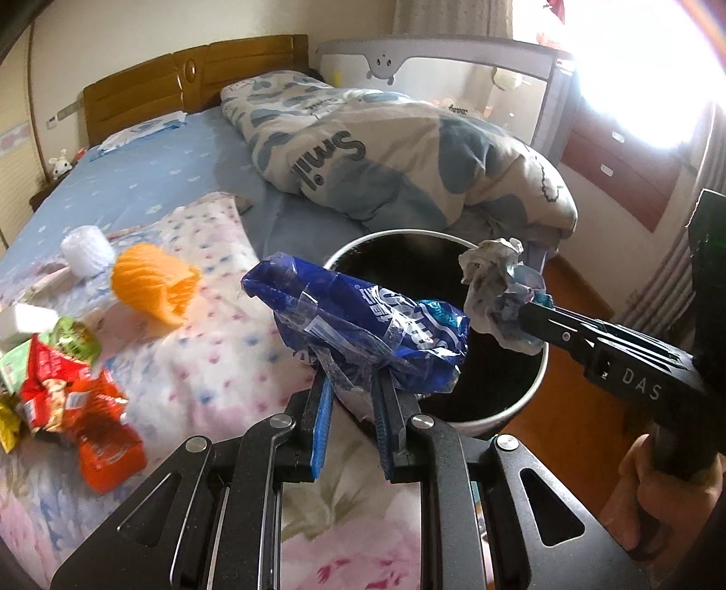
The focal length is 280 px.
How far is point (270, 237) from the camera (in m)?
0.393
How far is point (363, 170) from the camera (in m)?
0.381
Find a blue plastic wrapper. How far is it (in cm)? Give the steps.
Pixel: (359, 326)
Edges: (274, 312), (459, 368)
Size in the image = √((459 − 274)² + (368 − 312)²) = 193 px
Actual size ≈ 7.8 cm
Distance = focal length × actual size / size in the image = 280 × 7.8 / 193 = 11.3 cm
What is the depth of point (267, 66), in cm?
146.0
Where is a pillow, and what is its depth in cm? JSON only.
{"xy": [175, 120], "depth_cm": 124.6}
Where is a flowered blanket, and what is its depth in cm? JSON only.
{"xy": [213, 376], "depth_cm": 17.8}
